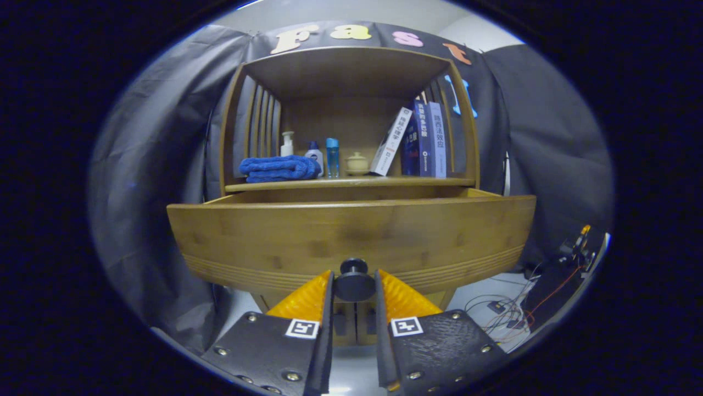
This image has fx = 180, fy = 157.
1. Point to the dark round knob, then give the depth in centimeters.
x=355, y=280, 13cm
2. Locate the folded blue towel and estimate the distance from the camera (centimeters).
x=279, y=168, 36cm
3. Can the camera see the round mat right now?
No.
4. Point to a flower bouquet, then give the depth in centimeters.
No flower bouquet in view, so I can't say.
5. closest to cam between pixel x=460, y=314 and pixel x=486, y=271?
Should be pixel x=460, y=314.
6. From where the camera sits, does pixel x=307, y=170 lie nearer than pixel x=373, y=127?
Yes.
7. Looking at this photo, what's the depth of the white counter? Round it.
This image doesn't seem to have a white counter in it.
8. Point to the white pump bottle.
x=286, y=144
